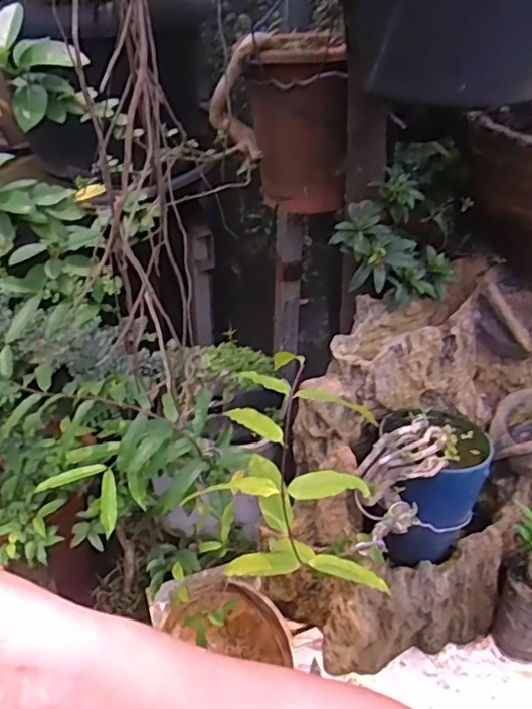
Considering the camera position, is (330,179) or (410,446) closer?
(410,446)

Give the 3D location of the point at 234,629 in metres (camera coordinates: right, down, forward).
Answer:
(-0.040, 0.351, 0.746)

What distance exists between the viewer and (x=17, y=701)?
227 millimetres

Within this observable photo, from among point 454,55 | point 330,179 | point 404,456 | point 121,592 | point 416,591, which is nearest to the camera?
point 454,55

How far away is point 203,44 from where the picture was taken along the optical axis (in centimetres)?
119.7

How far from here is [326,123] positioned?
0.673 metres

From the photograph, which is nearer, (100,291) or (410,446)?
(410,446)

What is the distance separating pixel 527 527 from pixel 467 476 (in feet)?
0.380

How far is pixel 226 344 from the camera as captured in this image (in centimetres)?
97.5

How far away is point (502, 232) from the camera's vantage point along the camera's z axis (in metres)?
0.630

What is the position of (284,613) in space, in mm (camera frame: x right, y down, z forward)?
(23, 330, 741)

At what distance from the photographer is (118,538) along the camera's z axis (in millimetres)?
873

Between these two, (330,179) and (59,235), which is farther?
(330,179)

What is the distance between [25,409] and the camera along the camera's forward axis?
0.673 m

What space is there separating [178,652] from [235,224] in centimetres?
140.6

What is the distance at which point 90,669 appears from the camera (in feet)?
0.773

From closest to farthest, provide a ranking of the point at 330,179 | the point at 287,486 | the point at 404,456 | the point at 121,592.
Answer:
1. the point at 287,486
2. the point at 404,456
3. the point at 330,179
4. the point at 121,592

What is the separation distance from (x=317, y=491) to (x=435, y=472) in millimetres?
266

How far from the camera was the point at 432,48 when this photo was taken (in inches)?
16.36

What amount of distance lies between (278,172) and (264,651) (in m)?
0.596

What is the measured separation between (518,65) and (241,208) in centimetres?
114.9

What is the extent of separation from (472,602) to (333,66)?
616 mm

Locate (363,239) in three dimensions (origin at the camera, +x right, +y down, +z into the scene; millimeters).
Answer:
(97, -113, 596)
